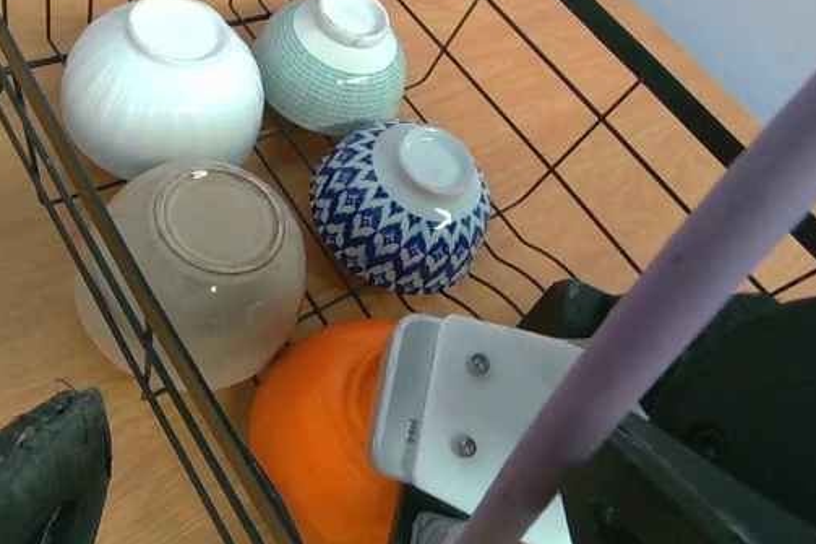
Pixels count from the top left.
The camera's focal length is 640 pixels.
As a diptych made by cutting this image in two, which panel omits the part of the white bowl near [163, 88], left or right?
right
Say the tan bowl near [205, 265] is blown leftward. Does it drift toward the edge or the middle of the image?
the edge
